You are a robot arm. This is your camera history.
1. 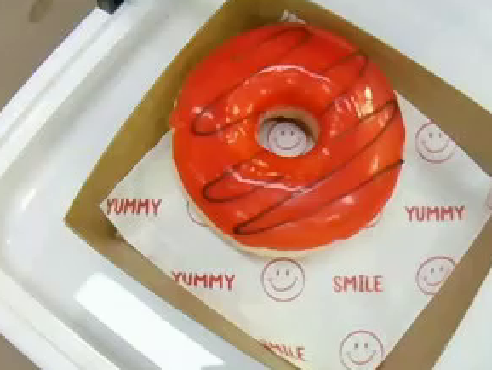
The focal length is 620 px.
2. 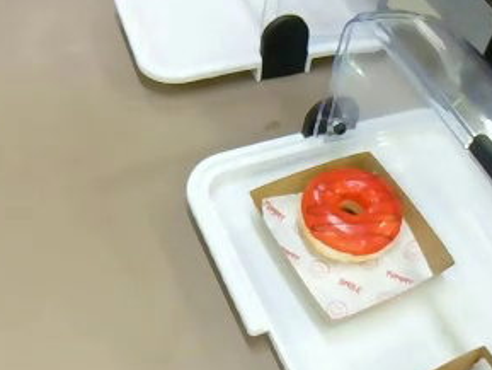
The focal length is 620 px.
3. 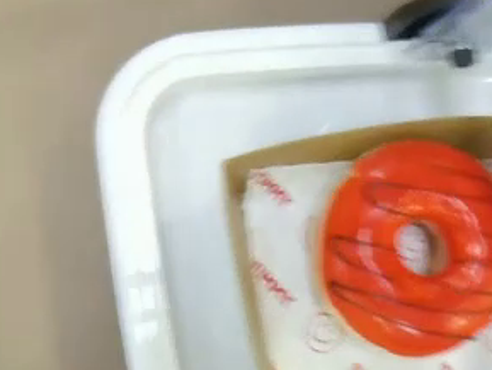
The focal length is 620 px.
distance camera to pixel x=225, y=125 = 11 in.
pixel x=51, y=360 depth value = 10 in.
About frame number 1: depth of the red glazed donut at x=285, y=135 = 10 in.
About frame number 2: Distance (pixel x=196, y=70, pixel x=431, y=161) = 10 in.
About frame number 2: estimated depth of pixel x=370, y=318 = 19 in.
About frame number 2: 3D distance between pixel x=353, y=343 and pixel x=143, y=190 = 9 in.
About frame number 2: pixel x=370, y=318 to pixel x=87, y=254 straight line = 10 in.
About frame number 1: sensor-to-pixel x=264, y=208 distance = 9 in.
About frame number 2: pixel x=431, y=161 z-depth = 24 in.
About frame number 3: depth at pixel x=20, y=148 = 11 in.
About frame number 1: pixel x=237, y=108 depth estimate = 9 in.
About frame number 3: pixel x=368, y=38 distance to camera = 10 in.
